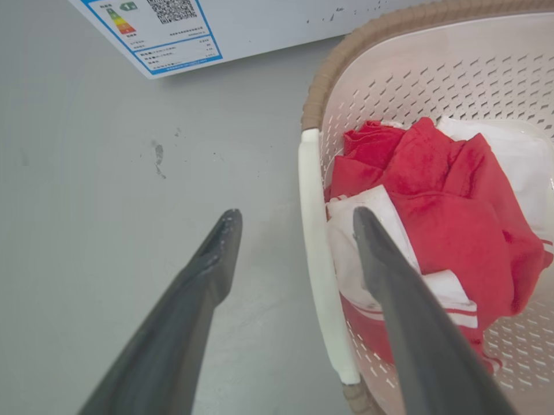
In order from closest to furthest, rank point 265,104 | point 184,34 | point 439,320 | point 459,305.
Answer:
point 439,320, point 459,305, point 184,34, point 265,104

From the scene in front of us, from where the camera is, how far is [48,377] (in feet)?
1.08

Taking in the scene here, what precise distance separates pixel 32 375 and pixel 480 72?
53.7 cm

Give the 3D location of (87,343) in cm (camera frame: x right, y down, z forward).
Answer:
(-20.6, 14.9, 32.7)

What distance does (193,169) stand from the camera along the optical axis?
1.079ft

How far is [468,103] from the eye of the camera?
23.5cm

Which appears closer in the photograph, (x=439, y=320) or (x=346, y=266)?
(x=439, y=320)

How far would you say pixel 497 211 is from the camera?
0.18 m

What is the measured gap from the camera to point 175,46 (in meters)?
0.26

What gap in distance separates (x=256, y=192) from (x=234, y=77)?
13.5 cm

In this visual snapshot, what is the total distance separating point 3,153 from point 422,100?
485 mm

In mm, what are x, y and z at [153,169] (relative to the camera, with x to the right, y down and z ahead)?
(-141, -45, 337)

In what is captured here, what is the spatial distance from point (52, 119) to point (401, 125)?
40.8 centimetres

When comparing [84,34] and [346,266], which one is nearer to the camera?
[346,266]

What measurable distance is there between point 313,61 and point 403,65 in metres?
0.15

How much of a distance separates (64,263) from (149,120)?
0.19 metres

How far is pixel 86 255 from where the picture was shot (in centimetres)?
34.0

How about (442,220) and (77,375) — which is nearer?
(442,220)

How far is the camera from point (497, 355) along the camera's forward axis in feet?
0.68

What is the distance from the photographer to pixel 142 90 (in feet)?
1.13

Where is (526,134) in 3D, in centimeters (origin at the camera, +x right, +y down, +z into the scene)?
(26.0, -7.6, 26.5)

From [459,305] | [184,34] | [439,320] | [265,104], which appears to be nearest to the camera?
[439,320]

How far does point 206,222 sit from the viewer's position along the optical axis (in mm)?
323
